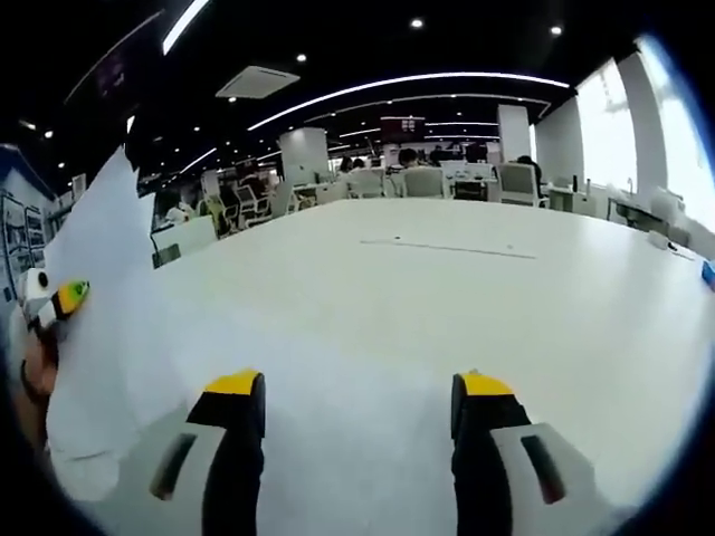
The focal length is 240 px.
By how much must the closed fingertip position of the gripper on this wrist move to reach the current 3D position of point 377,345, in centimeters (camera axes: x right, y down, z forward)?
(0.3, 0.2, 4.6)

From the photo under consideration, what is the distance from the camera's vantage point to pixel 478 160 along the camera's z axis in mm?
4663

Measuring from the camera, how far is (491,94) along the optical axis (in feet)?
10.761

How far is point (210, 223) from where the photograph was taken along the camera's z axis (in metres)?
1.756

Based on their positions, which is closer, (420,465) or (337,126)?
(420,465)

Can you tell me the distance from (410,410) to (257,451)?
9.0 cm

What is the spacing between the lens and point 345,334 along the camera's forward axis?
0.191 metres

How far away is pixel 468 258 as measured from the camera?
1.007 ft

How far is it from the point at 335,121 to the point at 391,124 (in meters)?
3.090

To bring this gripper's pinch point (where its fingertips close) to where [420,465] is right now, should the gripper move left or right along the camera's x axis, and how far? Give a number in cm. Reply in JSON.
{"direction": "right", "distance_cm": 2.0}

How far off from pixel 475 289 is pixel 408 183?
2145mm

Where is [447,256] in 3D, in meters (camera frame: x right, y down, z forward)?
(0.129, -0.021, 0.322)

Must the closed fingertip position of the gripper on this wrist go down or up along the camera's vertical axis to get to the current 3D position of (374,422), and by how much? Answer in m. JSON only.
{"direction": "down", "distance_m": 0.030}

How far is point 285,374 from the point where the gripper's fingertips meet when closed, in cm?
7.0

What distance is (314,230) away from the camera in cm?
55.0

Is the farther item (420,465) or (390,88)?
(390,88)

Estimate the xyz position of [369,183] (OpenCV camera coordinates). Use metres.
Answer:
(0.176, -1.348, 3.461)

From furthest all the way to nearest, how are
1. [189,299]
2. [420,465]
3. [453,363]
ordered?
[189,299]
[453,363]
[420,465]

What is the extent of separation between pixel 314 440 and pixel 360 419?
0.096 feet

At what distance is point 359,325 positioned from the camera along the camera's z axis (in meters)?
0.200

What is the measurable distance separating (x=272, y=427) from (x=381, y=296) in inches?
6.49

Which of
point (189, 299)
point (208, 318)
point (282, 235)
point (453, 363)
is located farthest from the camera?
point (282, 235)

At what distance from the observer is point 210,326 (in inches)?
8.31

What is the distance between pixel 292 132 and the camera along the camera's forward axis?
4.771 metres

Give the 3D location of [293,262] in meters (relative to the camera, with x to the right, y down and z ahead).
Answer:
(-0.101, -0.013, 0.361)

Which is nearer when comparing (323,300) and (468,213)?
(323,300)

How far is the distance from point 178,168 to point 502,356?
685.4cm
